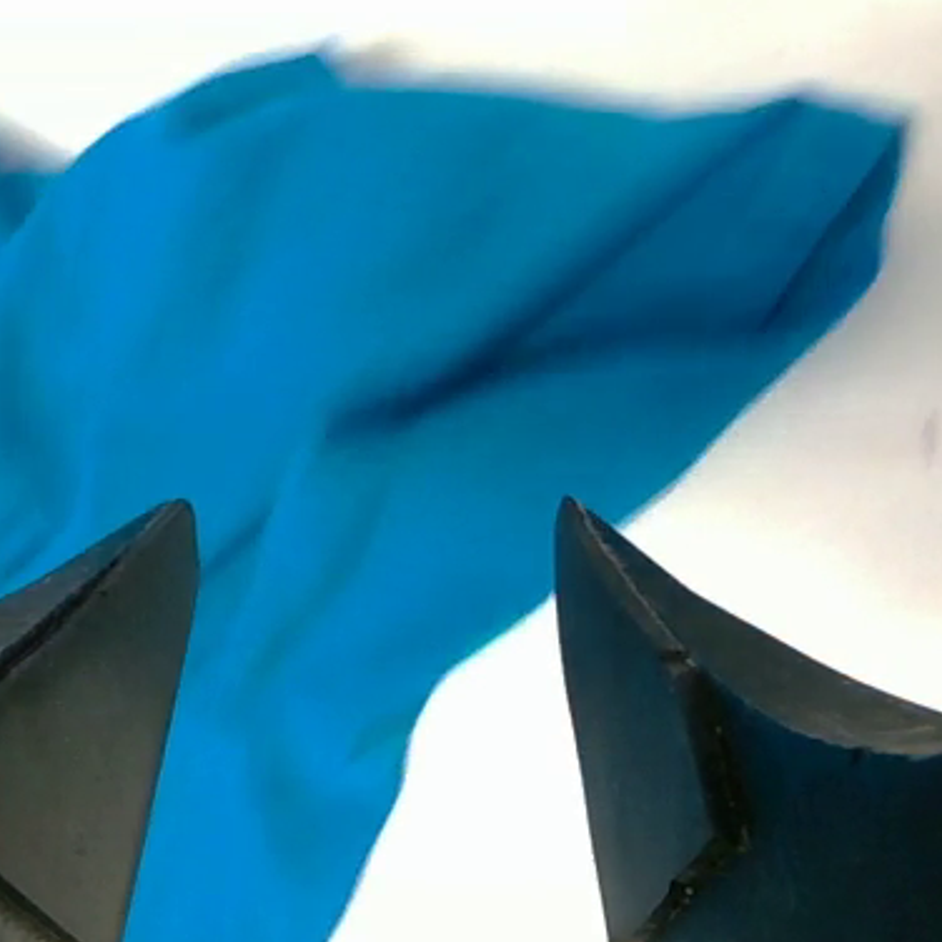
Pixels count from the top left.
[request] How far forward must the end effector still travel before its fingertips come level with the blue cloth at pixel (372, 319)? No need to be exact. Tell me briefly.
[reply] 7 cm ahead.
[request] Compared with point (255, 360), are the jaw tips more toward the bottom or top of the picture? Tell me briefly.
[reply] The jaw tips are nearer the bottom of the picture than point (255, 360).
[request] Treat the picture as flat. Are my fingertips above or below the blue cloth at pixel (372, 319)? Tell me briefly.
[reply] In the picture, the fingertips are below the blue cloth at pixel (372, 319).
